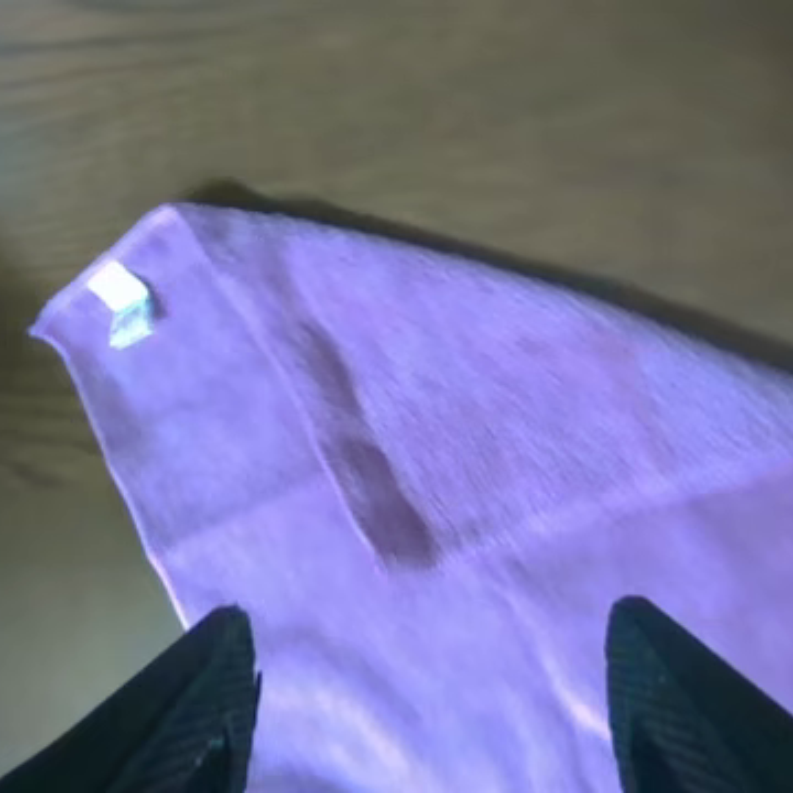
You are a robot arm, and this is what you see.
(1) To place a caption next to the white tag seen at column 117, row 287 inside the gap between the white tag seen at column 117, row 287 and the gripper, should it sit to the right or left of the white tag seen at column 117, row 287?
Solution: Right
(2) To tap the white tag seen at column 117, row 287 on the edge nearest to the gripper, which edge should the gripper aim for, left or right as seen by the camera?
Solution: Right
